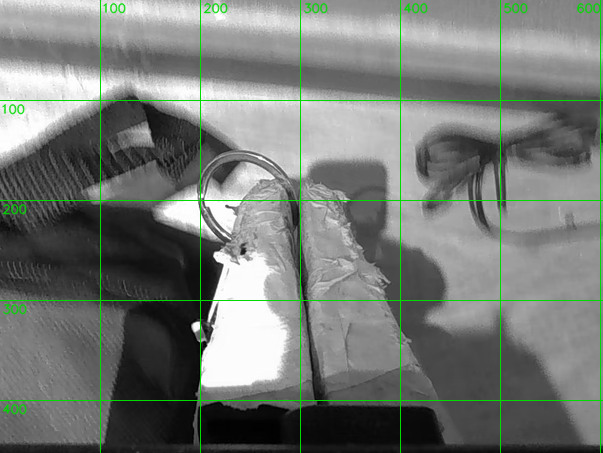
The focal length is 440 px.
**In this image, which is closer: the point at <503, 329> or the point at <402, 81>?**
the point at <402, 81>

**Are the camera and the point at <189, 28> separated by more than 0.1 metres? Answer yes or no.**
yes

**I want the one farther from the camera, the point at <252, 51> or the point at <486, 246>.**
the point at <486, 246>

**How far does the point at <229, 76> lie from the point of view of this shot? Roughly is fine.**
0.29 metres

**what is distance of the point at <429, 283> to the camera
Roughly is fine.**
0.32 metres

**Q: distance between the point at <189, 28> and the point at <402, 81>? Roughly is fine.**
0.13 metres

